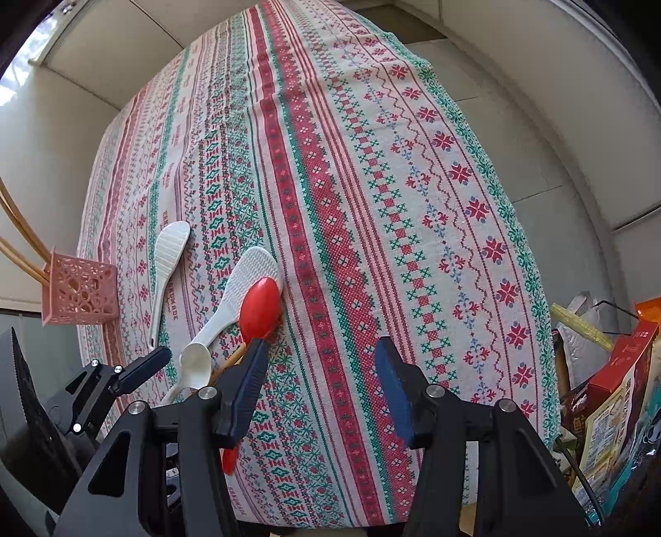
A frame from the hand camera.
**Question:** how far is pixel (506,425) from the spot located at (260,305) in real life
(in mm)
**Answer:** 153

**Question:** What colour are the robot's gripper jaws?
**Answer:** The gripper jaws are black.

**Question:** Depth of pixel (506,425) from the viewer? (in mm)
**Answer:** 55

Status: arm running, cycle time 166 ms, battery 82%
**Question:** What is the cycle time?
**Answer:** 166 ms

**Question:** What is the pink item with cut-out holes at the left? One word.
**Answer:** Basket

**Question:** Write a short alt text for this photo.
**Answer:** Black robot grippers reach over a table with a patterned cloth and several kitchen utensils.

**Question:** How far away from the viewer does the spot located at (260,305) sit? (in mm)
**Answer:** 166

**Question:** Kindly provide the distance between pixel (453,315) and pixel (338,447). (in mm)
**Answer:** 122

